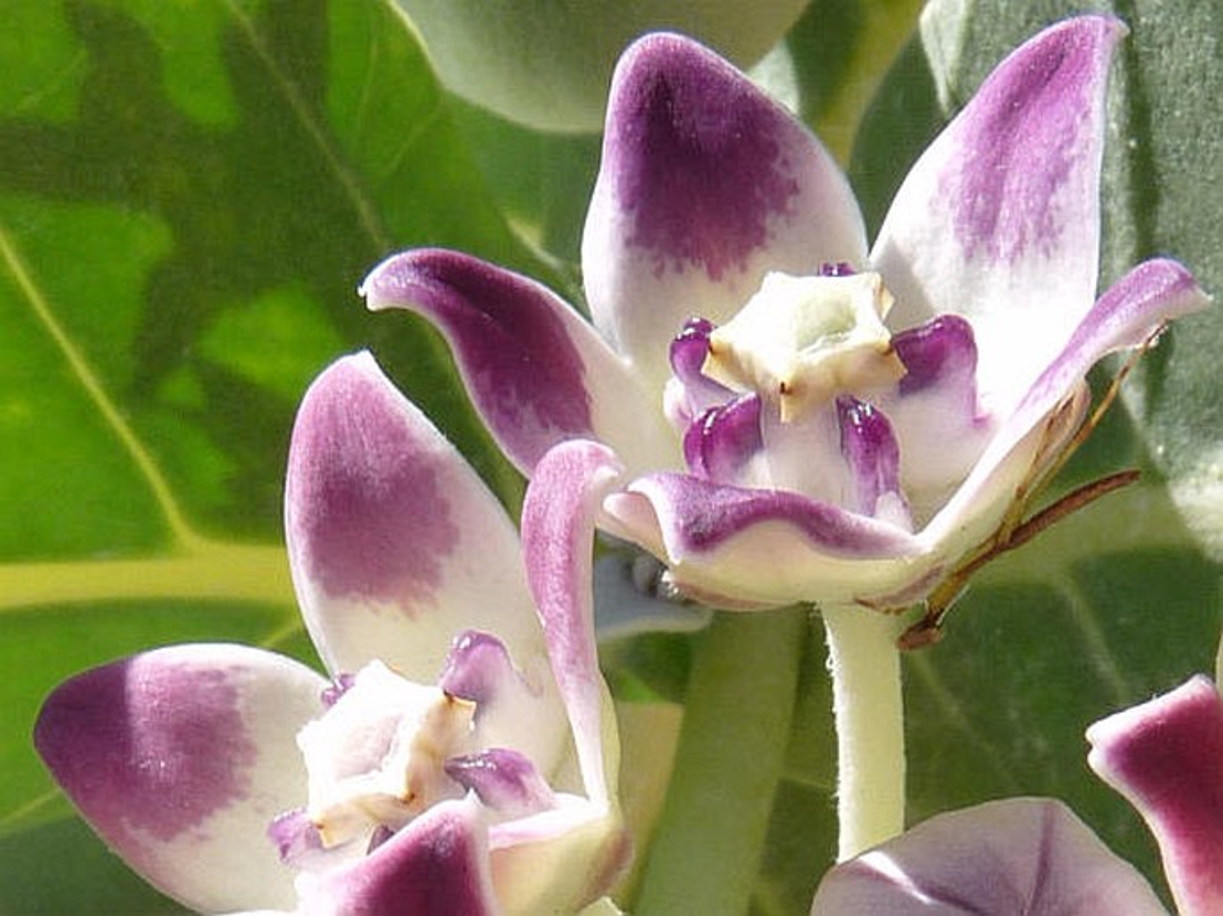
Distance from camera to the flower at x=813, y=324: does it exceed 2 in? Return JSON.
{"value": true}
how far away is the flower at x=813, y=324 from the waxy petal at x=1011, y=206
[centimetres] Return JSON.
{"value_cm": 0.7}
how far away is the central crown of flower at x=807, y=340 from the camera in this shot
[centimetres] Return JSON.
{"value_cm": 12.2}
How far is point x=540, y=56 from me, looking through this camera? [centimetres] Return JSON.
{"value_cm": 14.1}
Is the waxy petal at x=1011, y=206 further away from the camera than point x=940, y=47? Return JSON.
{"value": false}
